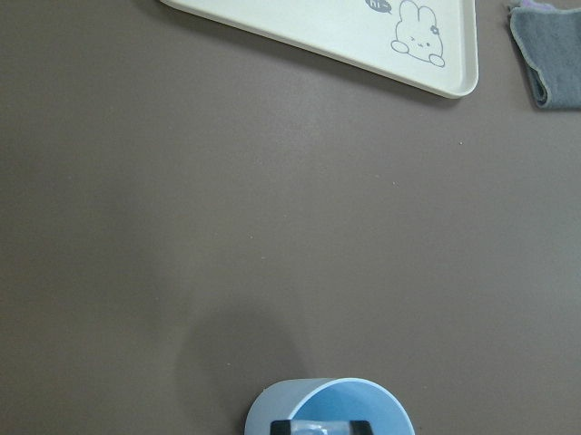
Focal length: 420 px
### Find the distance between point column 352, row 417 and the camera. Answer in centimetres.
Roughly 24.5 centimetres from the viewpoint.

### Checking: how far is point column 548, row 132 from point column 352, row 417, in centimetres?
~36.2 centimetres

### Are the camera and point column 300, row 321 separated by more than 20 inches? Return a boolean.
False

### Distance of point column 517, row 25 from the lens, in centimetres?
Its depth is about 44.4 centimetres.

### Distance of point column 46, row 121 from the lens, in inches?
10.2 inches.

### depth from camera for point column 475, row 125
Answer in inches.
About 15.6 inches.

